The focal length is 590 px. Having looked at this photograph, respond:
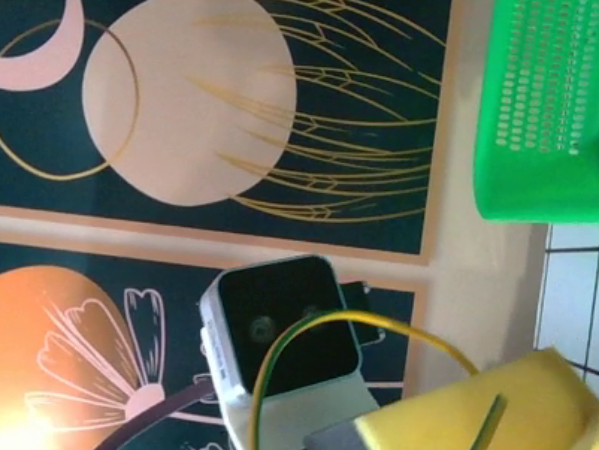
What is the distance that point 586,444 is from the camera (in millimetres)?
96

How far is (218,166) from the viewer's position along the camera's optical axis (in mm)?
688

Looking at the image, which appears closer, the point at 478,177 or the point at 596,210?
the point at 596,210

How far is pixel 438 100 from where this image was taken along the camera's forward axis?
695 millimetres

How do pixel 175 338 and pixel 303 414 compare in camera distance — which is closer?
pixel 303 414

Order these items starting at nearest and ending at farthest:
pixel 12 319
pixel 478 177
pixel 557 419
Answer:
pixel 557 419
pixel 478 177
pixel 12 319

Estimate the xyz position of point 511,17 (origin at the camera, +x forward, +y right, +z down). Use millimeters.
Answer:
(540, 184, -180)

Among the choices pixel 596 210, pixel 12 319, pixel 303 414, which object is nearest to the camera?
pixel 303 414

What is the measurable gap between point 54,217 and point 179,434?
29.4 cm

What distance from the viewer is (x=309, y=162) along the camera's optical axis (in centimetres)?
69.0

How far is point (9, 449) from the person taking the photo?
665 millimetres

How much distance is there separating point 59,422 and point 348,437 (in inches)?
25.64

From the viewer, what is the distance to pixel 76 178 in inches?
26.95

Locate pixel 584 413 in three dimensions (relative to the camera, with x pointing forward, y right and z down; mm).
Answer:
(98, 47, 31)

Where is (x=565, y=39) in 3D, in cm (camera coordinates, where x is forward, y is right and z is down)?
(53.4, 22.8, -15.8)

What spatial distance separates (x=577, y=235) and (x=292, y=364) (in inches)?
17.46

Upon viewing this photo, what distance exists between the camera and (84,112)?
2.259 feet

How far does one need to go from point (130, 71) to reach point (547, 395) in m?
0.671

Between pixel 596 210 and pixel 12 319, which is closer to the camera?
pixel 596 210

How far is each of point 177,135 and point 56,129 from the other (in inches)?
5.66

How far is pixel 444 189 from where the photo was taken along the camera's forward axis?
689 millimetres

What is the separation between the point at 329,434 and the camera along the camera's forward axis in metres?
0.129

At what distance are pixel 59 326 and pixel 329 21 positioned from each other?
1.555 feet
